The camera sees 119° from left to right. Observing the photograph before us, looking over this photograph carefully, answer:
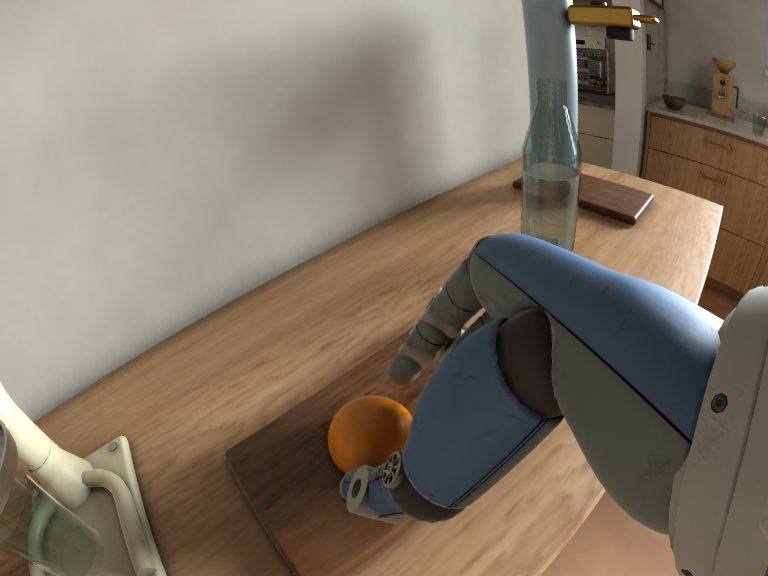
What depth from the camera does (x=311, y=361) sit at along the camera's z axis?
380 millimetres

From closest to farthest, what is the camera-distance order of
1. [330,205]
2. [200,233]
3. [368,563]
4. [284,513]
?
[368,563] < [284,513] < [200,233] < [330,205]

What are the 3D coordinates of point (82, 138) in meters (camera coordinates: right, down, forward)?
(-0.339, -0.168, 0.294)

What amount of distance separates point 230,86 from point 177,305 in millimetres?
296

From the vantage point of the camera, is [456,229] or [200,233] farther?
[456,229]

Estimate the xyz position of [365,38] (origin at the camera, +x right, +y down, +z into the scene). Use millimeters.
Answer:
(-28, -372, 464)

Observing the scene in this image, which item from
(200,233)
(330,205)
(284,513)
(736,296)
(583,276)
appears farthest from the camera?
(736,296)

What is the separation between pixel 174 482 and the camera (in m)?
0.270

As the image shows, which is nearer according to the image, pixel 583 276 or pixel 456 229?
pixel 583 276

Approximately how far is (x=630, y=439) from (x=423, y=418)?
3.02 inches

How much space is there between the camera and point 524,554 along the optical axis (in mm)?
192

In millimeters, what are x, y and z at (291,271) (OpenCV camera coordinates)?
(-138, -25, 537)

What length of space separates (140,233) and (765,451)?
0.514m

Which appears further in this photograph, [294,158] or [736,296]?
[736,296]

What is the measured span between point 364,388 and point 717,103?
222.5cm

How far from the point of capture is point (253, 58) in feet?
1.262

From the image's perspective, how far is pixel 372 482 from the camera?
0.563ft

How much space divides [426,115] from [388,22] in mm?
179

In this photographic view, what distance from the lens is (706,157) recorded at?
1223 mm

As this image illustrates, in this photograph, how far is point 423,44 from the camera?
1.731ft

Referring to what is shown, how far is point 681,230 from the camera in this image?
1.522 ft

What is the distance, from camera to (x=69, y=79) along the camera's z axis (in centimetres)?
25.4

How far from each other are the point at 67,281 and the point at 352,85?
0.473 m
